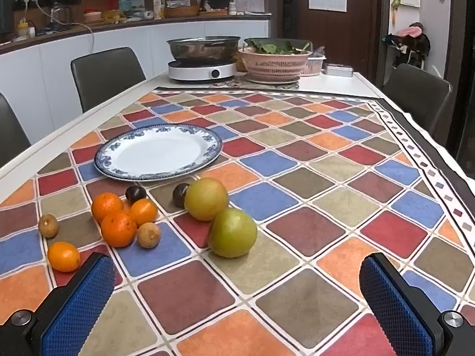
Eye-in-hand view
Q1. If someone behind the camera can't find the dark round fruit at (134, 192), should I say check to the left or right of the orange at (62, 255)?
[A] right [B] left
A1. [A] right

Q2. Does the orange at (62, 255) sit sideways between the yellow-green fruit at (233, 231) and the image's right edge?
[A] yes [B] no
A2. [B] no

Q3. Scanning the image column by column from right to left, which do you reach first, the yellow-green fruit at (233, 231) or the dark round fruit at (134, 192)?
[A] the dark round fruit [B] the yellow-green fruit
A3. [B] the yellow-green fruit

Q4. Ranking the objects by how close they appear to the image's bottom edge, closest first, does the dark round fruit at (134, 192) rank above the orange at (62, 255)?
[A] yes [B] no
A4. [B] no

